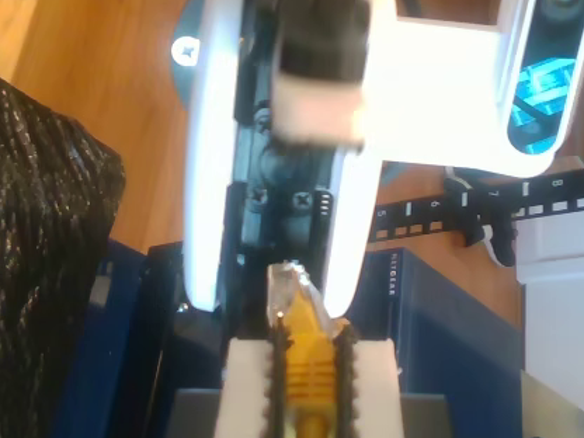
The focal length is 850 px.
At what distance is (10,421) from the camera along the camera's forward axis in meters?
0.595

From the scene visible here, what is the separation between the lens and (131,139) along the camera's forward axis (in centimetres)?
211.4

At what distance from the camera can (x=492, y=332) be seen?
0.702 metres

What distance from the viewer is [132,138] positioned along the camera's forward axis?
83.42 inches

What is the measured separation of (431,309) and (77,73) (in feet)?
5.095

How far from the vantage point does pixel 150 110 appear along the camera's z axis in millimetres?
2183

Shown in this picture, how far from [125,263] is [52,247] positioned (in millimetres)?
134

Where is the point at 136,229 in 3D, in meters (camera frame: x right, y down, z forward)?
(-0.375, 0.025, 2.091)

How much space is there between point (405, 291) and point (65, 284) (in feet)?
0.813

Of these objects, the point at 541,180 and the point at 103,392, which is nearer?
the point at 541,180

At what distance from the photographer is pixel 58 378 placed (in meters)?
0.630

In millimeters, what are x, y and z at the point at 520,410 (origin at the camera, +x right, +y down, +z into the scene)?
(192, 161, 725)

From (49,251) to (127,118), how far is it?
1523 mm

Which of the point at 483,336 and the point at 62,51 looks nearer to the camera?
the point at 483,336

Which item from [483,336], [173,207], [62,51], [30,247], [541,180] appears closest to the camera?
[541,180]

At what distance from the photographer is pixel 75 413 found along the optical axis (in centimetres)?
69.7

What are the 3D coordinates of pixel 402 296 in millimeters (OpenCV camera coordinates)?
(76, 54, 592)

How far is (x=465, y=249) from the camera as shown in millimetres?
3242

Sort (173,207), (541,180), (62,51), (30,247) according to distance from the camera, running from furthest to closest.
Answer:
(173,207) > (62,51) > (30,247) > (541,180)

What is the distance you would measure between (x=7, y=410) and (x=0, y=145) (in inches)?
7.09

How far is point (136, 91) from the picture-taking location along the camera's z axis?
2147 millimetres

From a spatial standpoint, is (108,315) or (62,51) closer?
(108,315)

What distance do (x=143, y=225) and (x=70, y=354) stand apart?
1.490 metres
